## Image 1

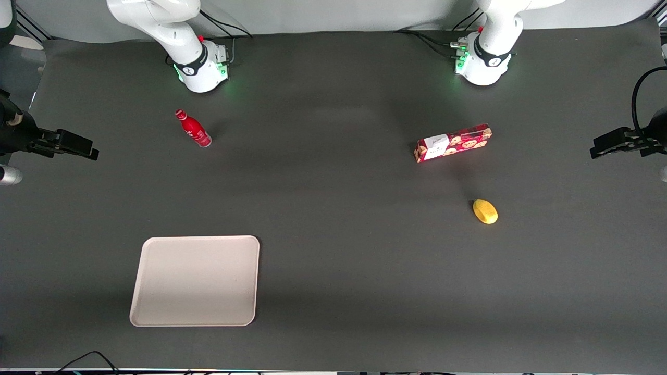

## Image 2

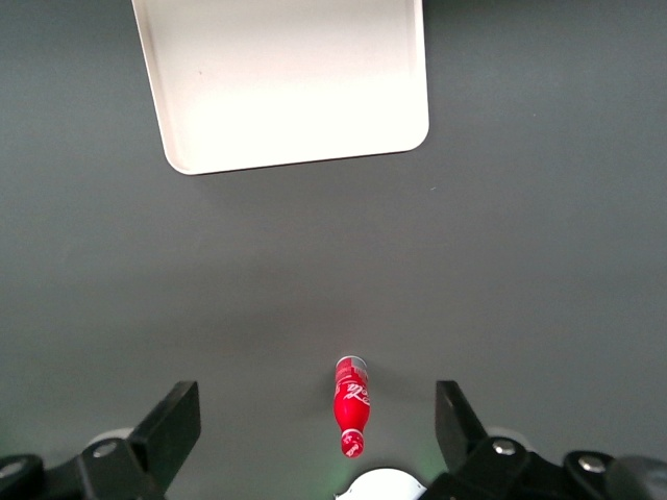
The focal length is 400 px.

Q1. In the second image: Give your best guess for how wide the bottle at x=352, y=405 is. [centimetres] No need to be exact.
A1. 5

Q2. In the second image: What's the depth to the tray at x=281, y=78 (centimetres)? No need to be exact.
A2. 56

